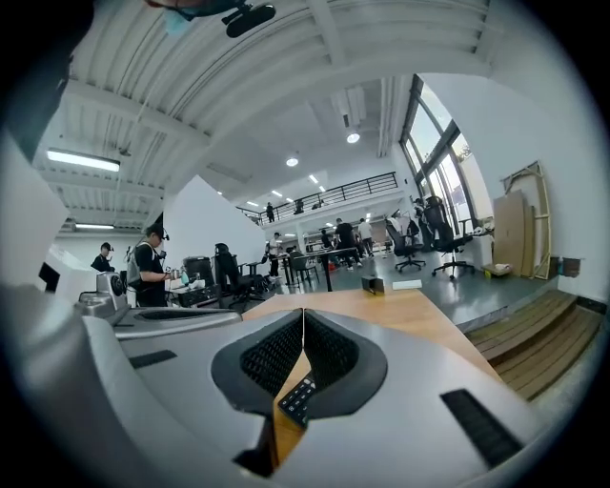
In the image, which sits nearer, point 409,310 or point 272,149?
point 409,310

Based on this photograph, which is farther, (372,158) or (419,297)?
(372,158)

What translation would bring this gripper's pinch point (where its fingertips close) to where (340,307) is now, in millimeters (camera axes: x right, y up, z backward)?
(191, -297, -591)

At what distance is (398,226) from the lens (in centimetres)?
302.0

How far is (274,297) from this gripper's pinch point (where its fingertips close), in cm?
109.0

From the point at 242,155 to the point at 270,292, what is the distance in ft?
18.346

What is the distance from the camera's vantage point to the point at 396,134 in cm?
425.6

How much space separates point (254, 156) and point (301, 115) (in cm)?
262.5

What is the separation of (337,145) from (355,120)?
167.1cm

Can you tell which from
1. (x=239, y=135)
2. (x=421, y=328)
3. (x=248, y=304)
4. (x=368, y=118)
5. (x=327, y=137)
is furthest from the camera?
(x=327, y=137)

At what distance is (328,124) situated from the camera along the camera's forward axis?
4646 mm

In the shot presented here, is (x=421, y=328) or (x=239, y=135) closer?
(x=421, y=328)

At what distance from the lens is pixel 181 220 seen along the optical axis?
8.605 ft

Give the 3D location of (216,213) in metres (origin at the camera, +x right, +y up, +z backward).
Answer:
(-2.546, 0.754, -3.726)

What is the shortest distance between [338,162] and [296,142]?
211.4cm

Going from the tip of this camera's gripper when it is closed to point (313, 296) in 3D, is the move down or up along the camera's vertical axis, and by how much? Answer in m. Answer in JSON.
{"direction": "down", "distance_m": 0.343}

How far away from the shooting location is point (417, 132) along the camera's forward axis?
10.276 feet

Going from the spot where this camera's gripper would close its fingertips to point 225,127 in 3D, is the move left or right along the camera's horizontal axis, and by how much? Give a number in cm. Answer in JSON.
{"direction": "left", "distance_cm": 102.7}

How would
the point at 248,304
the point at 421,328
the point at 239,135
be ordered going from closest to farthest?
the point at 421,328 < the point at 239,135 < the point at 248,304

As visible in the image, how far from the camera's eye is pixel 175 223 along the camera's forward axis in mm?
2476

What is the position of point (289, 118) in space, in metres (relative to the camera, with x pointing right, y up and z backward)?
(-0.576, 4.341, -4.221)

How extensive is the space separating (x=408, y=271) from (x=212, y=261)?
14.708 feet

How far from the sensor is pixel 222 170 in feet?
18.403

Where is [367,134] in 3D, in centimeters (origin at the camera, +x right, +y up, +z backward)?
(266.2, 453.0, -509.2)

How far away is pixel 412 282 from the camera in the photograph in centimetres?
69.3

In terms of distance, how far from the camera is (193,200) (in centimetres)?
302.8

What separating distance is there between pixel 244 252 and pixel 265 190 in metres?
3.663
